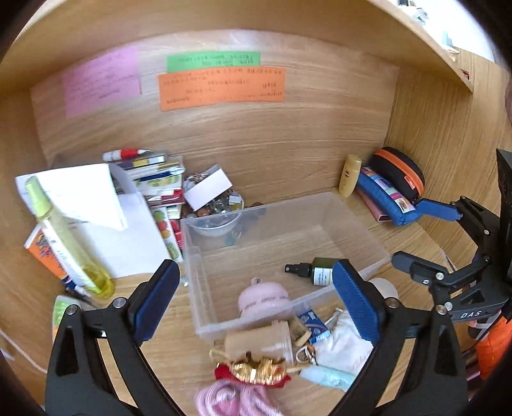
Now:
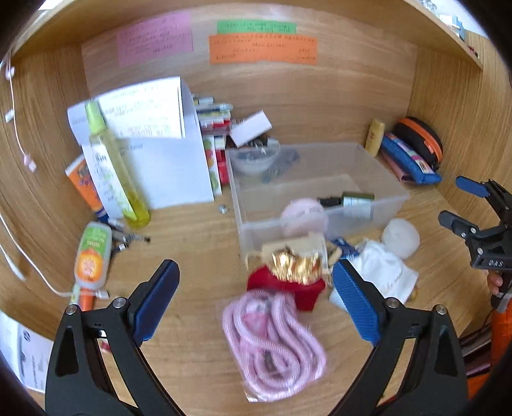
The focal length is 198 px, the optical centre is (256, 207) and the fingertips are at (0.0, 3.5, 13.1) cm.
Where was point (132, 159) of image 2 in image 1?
[84, 233]
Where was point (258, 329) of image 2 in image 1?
[230, 413]
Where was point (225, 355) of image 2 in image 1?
out of view
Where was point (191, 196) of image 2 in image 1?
[152, 267]
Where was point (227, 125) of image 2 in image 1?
[179, 194]
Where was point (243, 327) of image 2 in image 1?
[215, 413]
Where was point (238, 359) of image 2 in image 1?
out of view
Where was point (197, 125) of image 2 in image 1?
[142, 203]
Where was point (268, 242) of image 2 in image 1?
[231, 333]
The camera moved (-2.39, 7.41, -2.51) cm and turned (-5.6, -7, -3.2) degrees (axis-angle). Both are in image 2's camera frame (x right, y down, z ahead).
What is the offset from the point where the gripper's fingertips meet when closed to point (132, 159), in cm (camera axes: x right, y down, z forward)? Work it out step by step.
Same point in image 1: (84, 233)
Lens distortion: too large to triangulate
Depth by eye ≈ 24.4 cm
Right of the camera ≈ -18.4 cm
Down from the camera ≈ -7.1 cm
Offset = (right, down, depth) − fingertips = (-18.4, -7.1, 24.4) − (0.0, 3.5, 13.1) = (-18.4, -10.6, 11.3) cm
Would closing now pinch that exact spot? no
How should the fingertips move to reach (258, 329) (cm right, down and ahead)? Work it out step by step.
Same point in image 1: (230, 413)
Lens distortion: too large to triangulate
Depth by eye ≈ 15.4 cm
Right of the camera ≈ 0.2 cm
Down from the camera ≈ 11.0 cm
Offset = (right, down, depth) − fingertips = (0.2, 11.0, 15.4) − (0.0, 3.5, 13.1) = (0.2, 7.5, 2.3) cm
Would closing now pinch that exact spot? no
